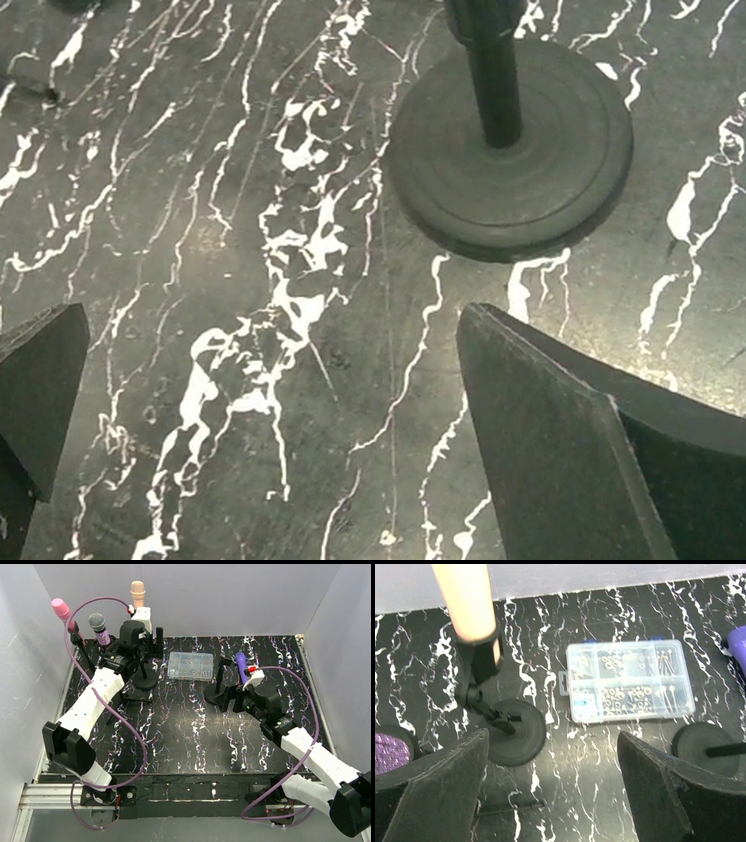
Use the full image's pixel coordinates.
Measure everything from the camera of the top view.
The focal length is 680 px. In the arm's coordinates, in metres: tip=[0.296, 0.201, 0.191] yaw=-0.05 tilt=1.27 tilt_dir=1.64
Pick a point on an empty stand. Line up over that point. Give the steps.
Empty stand: pixel (507, 145)
Spot straight below the gripper: (415, 404)
Error right in the image ≈ 0.055 m
Error up in the image ≈ 0.108 m
Image right, in the arm's axes = (cos(yaw), sin(yaw)) = (cos(-0.05), sin(-0.05)) = (0.999, -0.050)
Image up, in the arm's axes = (-sin(yaw), cos(yaw)) = (0.050, 0.999)
Move = error right × image right + error up × image up = 0.055 × (0.999, -0.050) + 0.108 × (0.050, 0.999) = (0.060, 0.105) m
Goal = tip + move = (0.296, 0.201) + (0.060, 0.105) = (0.356, 0.306) m
Distance to move = √(0.060² + 0.105²) = 0.121 m
Lined up already (within 0.02 m)? 0.121 ≥ 0.02, so no
